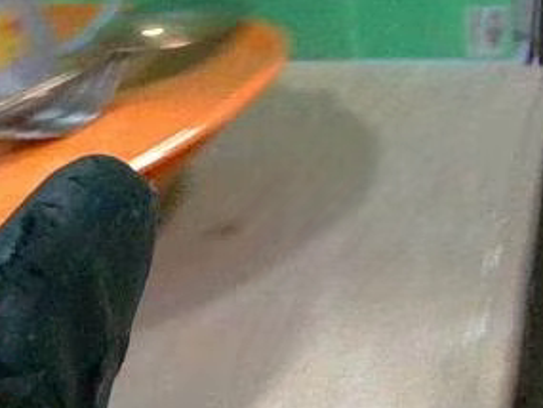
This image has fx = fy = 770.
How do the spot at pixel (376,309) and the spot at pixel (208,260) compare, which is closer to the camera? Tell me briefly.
Pretty sure it's the spot at pixel (376,309).
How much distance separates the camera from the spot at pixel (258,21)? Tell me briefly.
Close to 11.1 in.
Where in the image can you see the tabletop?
(359,321)
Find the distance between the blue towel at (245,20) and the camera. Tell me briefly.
I don't see a blue towel.
